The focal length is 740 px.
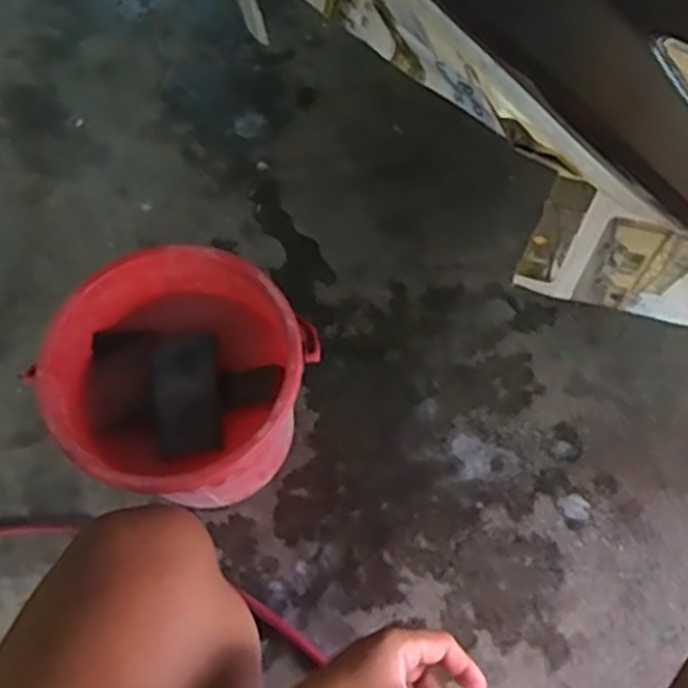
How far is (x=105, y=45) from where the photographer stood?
1193 mm

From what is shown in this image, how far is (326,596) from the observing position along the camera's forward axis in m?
0.829

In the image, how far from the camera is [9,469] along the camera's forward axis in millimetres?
906

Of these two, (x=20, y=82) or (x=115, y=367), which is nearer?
(x=115, y=367)

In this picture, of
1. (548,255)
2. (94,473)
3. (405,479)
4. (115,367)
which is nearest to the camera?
(548,255)

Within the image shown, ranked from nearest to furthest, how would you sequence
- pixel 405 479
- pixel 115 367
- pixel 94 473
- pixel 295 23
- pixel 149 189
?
pixel 94 473, pixel 115 367, pixel 405 479, pixel 149 189, pixel 295 23

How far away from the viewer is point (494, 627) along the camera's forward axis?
0.807m

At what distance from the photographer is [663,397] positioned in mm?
903

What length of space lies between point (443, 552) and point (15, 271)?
689mm

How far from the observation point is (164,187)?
1078 mm

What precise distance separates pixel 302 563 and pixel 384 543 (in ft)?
0.321

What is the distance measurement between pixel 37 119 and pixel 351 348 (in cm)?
62.7

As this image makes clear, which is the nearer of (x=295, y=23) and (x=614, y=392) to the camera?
(x=614, y=392)

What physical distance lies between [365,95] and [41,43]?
551 millimetres

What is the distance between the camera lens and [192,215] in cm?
105.6

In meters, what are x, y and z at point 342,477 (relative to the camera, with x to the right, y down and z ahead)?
(-0.002, 0.159, 0.880)

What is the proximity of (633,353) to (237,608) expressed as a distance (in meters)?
0.609

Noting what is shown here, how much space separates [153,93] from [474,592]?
33.66 inches

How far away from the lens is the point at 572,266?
0.490 meters

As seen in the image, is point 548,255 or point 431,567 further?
point 431,567

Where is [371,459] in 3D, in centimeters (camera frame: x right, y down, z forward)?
(3.3, 13.9, 88.6)

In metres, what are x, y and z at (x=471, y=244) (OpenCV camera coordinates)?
(0.172, -0.135, 0.991)

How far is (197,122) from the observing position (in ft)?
3.673
